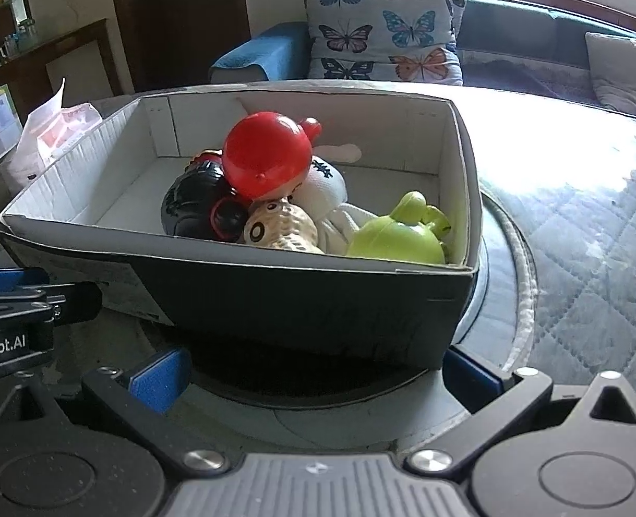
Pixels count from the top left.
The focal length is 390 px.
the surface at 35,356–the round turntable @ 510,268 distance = 25 cm
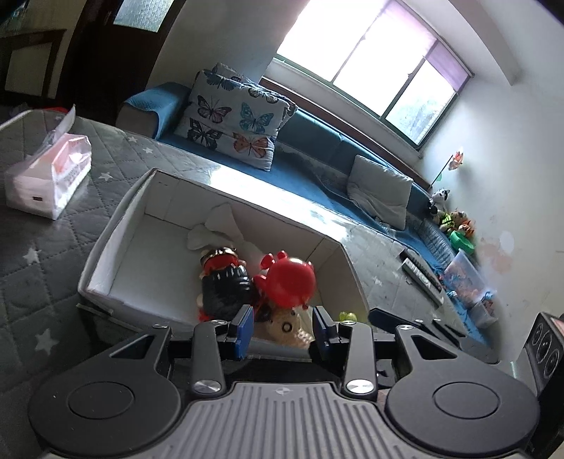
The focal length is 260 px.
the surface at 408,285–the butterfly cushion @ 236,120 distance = 128 cm
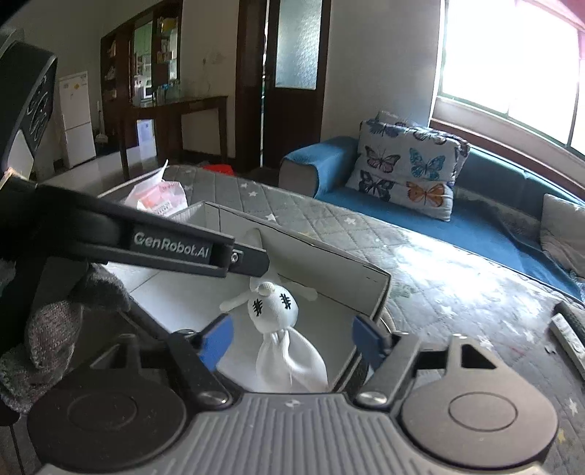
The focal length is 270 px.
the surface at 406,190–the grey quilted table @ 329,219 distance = 102 cm
